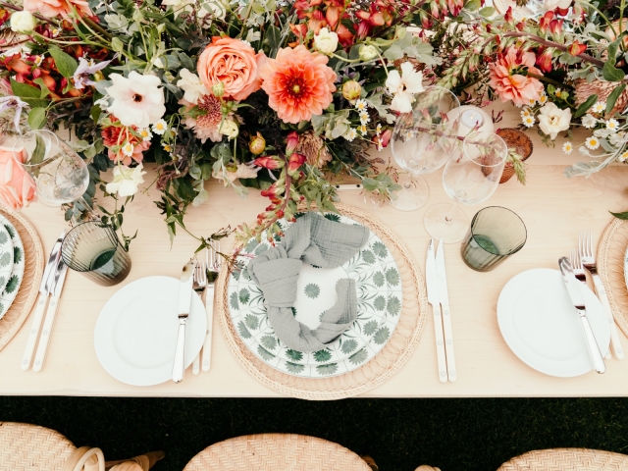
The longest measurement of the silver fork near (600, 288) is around 22 cm.
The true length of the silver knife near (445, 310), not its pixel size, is 22 cm.
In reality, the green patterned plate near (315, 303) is 26 cm wide.
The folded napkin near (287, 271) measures 17 cm across.
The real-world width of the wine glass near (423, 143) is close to 9 cm.
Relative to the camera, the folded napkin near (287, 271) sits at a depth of 88 cm.
